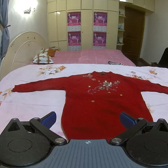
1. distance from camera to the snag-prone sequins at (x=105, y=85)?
approx. 56.8cm
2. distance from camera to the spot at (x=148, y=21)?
approx. 229.9cm
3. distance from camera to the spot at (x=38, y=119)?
approx. 9.3cm
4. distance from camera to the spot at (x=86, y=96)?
approx. 48.9cm
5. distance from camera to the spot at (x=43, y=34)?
approx. 218.1cm
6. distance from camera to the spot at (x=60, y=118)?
approx. 38.0cm
